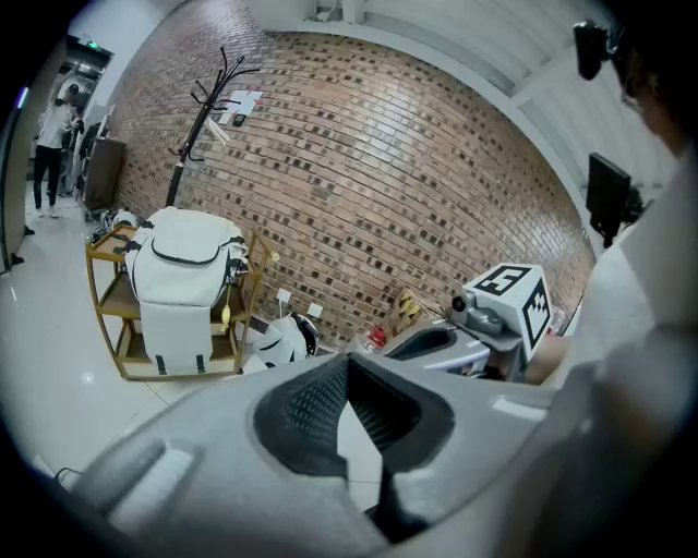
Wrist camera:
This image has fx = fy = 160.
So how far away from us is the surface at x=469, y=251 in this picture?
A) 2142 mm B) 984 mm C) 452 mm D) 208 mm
B) 984 mm
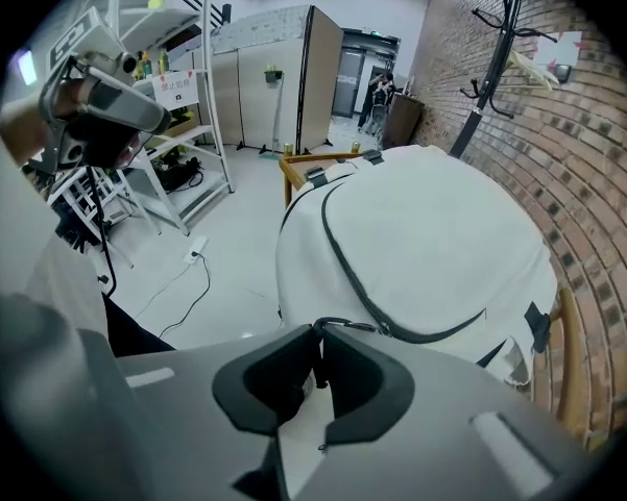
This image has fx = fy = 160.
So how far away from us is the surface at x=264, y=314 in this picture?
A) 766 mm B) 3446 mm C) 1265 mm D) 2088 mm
A) 766 mm
